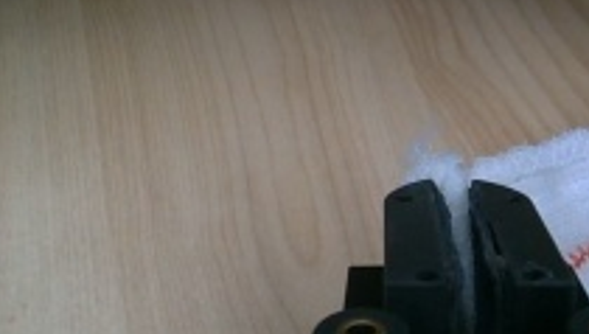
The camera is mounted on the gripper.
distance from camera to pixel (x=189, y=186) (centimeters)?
Approx. 16.2 cm
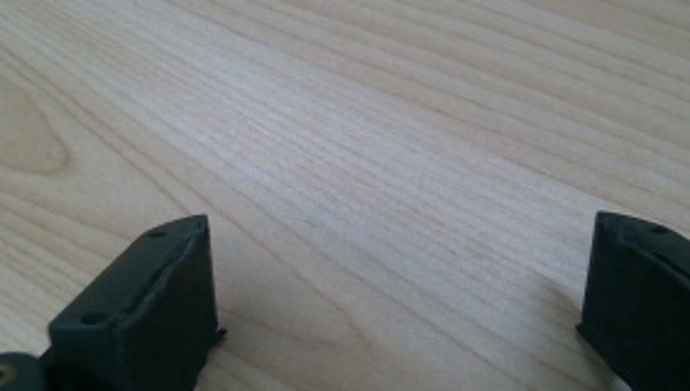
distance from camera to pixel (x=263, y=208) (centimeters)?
Approx. 11.8 cm
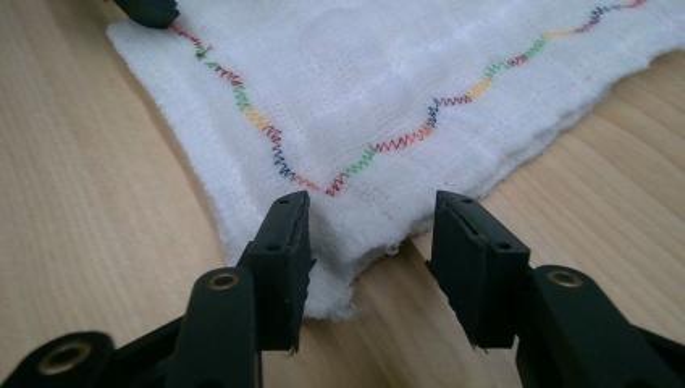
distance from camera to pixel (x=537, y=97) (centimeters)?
Approx. 14.1 cm
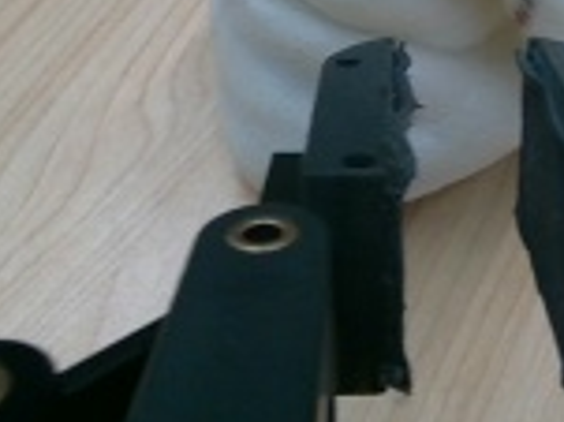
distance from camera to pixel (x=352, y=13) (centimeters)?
Approx. 13.6 cm
